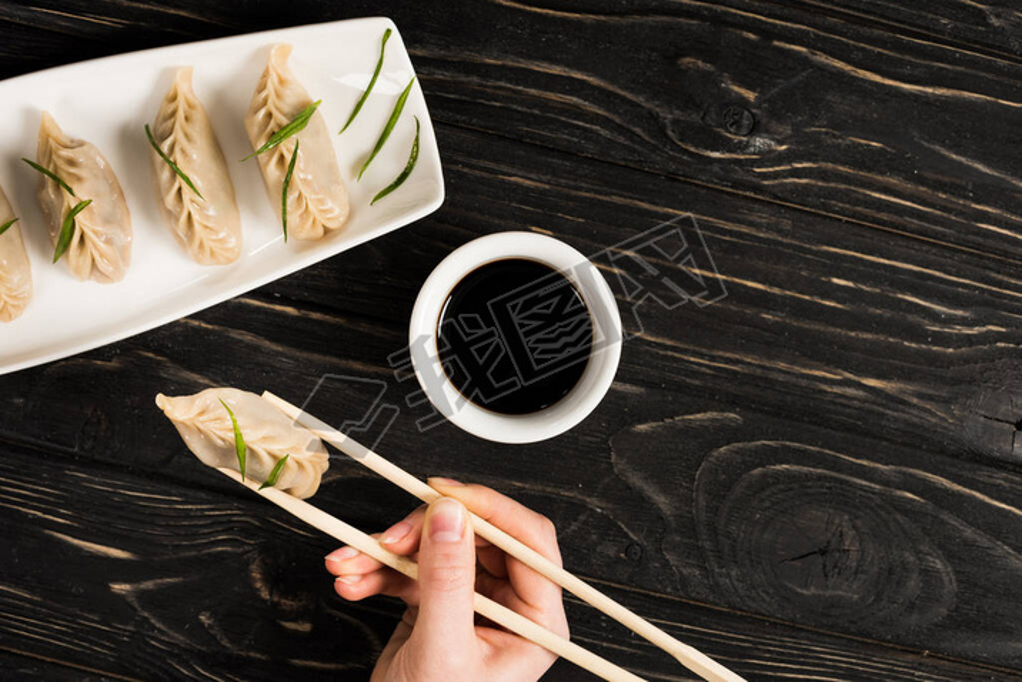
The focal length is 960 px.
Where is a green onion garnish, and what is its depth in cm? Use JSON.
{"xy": [370, 84], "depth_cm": 37.9}
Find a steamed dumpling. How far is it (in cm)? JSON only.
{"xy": [203, 170], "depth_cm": 38.7}
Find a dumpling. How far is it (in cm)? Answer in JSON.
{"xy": [313, 154], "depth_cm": 38.8}
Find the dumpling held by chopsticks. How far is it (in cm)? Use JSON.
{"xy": [256, 434], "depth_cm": 36.6}
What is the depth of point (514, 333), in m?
0.396
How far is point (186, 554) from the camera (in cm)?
41.7
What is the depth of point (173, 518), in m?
0.416
